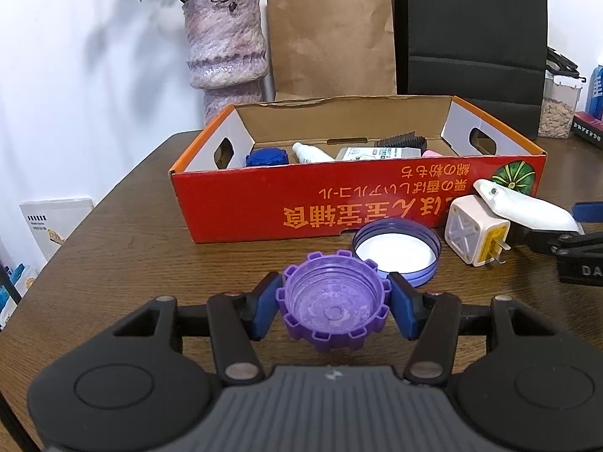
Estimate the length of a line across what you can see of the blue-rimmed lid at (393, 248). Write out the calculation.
Real size ≈ 6.8 cm
Endpoints: (354, 237), (438, 261)
Apparent size = √((438 − 354)² + (261 − 237)²) = 87 px
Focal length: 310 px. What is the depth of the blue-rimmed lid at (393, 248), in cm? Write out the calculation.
Depth = focal length × real size ÷ apparent size = 310 × 6.8 ÷ 87 = 24.2 cm
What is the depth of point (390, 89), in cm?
47.9
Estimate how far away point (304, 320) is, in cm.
12.8
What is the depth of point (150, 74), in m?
0.521
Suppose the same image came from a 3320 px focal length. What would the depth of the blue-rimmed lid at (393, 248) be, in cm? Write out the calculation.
Depth = focal length × real size ÷ apparent size = 3320 × 6.8 ÷ 87 = 259.5 cm
